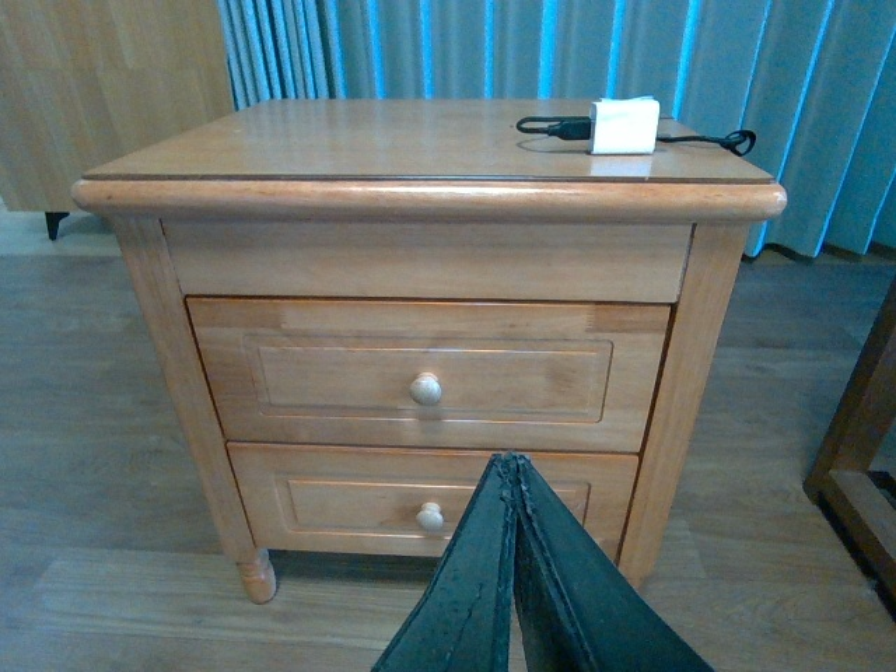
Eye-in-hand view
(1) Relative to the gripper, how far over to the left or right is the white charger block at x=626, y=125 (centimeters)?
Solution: right: 12.3
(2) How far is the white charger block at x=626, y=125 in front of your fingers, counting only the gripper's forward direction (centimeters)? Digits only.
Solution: 36.5
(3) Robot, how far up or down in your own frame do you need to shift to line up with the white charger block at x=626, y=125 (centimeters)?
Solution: up: 0.3
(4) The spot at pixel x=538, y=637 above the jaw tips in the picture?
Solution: no
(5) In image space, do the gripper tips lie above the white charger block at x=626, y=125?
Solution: no
